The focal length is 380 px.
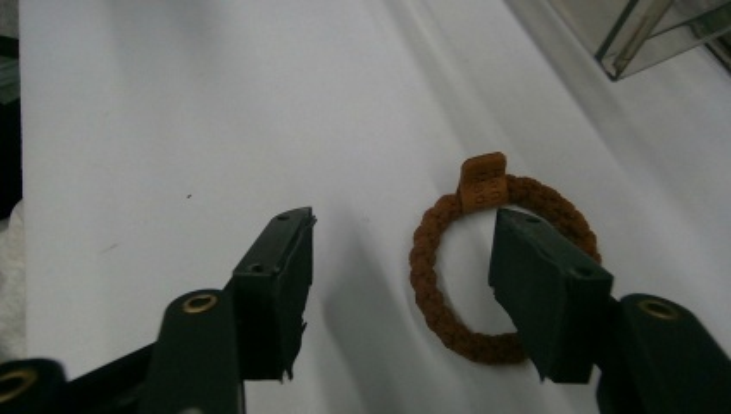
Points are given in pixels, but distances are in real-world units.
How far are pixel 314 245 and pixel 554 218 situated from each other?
0.07 m

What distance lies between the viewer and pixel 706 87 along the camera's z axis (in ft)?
0.40

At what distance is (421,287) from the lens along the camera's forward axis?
106mm

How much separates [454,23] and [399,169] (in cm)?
6.4

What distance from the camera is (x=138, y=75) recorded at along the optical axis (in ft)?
0.50

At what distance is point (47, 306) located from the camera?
12.4cm

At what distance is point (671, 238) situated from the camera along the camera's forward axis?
0.11 meters

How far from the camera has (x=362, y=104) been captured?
13.4cm

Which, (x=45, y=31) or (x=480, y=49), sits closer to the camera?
(x=480, y=49)

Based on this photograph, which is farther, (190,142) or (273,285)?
(190,142)

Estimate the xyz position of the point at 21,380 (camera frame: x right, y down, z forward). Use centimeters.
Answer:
(-4.6, 2.3, 5.0)

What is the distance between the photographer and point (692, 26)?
8.9 cm

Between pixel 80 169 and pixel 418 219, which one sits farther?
pixel 80 169

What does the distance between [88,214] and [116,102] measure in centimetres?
4.7

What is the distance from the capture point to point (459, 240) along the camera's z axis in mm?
115

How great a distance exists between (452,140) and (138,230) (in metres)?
0.11

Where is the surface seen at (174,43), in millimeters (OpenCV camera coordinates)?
(-79, -68, 155)

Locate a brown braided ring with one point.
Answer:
(430, 287)
